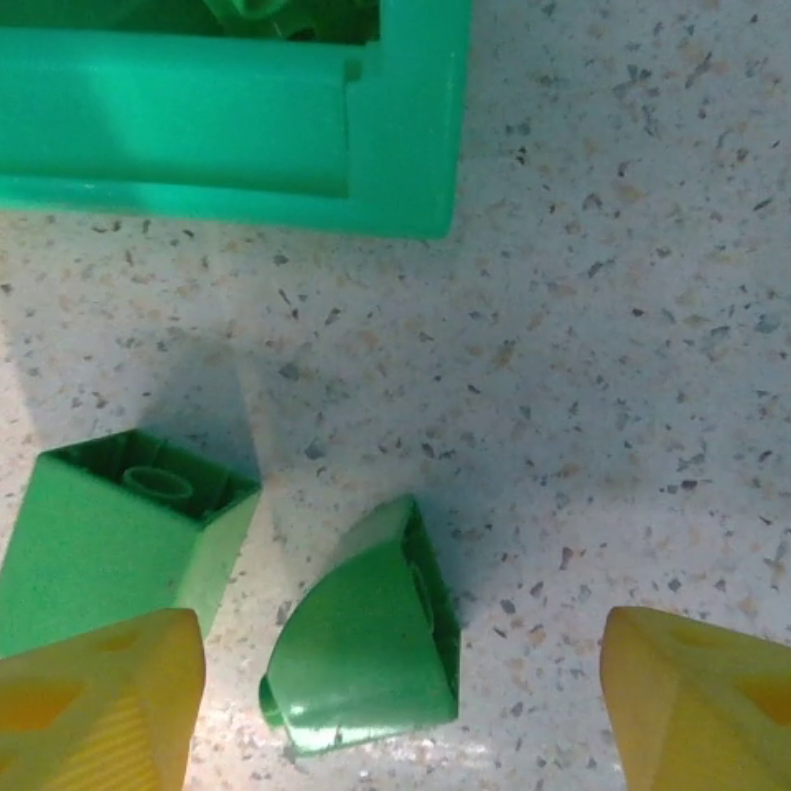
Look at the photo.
Between the green square plastic brick at pixel x=109, y=552 and the green plastic bin at pixel x=159, y=116, which object is the farther one from the gripper's fingertips? the green plastic bin
To head to the small green curved plastic brick at pixel x=366, y=645, should the green plastic bin at pixel x=159, y=116 move down or up in the image? down
In the camera view, which way is the small green curved plastic brick at pixel x=366, y=645 from the green square plastic brick at pixel x=109, y=552: left or right? right
Will moving the gripper forward by 2 cm overshoot the small green curved plastic brick at pixel x=366, y=645 at the fingertips? Return a boolean. true
